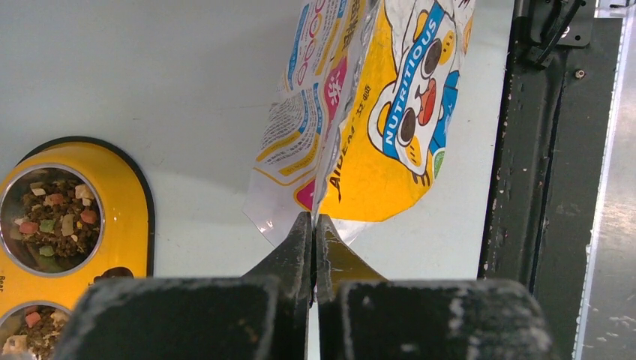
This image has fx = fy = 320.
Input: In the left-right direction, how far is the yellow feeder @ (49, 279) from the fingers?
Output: 0.330 meters to the left.
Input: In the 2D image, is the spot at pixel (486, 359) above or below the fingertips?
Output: Below.
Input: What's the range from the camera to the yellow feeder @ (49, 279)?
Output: 0.392 meters.
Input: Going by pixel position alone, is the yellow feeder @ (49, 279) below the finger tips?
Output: Yes.
